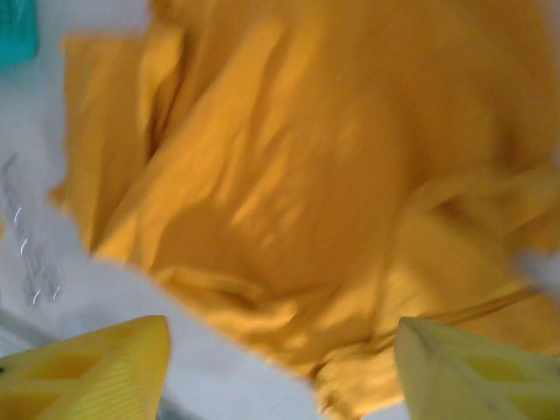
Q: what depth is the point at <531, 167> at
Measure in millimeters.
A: About 190 millimetres.
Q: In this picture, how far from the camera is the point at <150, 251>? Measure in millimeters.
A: About 335 millimetres.
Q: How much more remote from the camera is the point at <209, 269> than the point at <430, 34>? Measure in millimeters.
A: About 109 millimetres.
